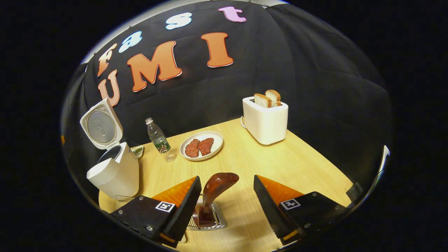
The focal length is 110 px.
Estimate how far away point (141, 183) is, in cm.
31.5
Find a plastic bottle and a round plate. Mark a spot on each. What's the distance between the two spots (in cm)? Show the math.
Plastic bottle: at (158, 137), depth ≈ 38.2 cm
Round plate: at (203, 135), depth ≈ 56.2 cm
Offset in the image plane ≈ 15.2 cm
Depth offset = 56.2 − 38.2 = 18.0 cm
Straight-line distance = √(offset in the image plane² + depth offset²) = √(15.2² + 18.0²) = 23.6 cm
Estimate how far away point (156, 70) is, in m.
0.487
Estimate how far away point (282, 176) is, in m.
0.257
